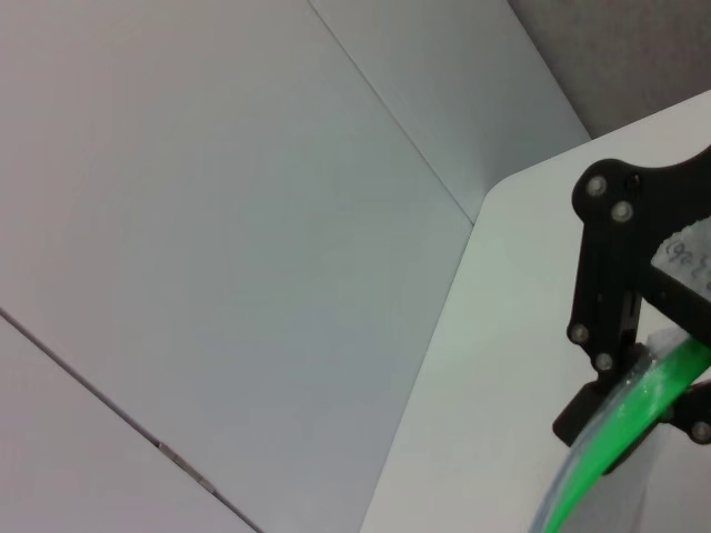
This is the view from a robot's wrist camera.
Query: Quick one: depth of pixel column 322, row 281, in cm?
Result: 49.3 centimetres.
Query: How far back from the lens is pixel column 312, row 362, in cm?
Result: 47.7 centimetres.
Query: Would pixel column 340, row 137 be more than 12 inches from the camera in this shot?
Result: Yes.
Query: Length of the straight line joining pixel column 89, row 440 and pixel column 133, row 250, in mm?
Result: 108 millimetres.
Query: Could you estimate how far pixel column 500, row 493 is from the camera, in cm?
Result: 38.1 centimetres.
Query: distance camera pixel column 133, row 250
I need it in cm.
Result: 39.5 centimetres.
